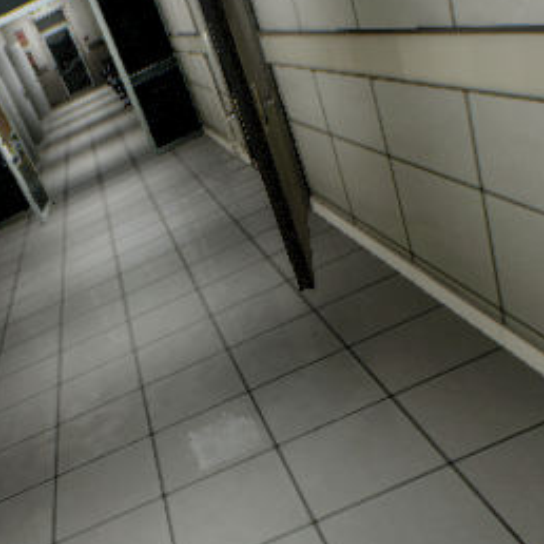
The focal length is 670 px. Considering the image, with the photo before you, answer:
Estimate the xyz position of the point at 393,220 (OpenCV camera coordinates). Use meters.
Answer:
(0.59, -0.21, 3.57)

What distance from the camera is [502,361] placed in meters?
2.70

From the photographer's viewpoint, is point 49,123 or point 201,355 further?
point 49,123

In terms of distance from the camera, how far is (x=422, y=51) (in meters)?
2.50

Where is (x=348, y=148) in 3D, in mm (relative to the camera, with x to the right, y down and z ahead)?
(383, -594, 3832)

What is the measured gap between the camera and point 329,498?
7.48 feet

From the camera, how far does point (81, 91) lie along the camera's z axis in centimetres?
2394

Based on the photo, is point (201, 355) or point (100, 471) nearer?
point (100, 471)

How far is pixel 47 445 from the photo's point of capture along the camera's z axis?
328 centimetres

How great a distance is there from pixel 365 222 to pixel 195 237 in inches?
74.1

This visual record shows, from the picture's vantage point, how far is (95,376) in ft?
12.6

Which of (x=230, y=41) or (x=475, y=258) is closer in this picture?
(x=475, y=258)

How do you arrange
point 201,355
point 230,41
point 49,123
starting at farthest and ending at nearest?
point 49,123 → point 201,355 → point 230,41

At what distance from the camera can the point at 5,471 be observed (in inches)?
126

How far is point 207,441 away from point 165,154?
6.62m

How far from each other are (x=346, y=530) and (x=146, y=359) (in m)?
1.98

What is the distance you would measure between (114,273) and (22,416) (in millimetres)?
1938

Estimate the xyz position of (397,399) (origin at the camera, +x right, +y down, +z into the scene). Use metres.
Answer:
(0.49, 0.52, 2.69)

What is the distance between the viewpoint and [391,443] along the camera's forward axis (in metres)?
2.45

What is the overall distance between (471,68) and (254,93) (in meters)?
1.51

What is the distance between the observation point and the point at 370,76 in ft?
9.95

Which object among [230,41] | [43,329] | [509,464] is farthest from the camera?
[43,329]

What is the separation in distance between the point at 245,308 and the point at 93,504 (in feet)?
5.25
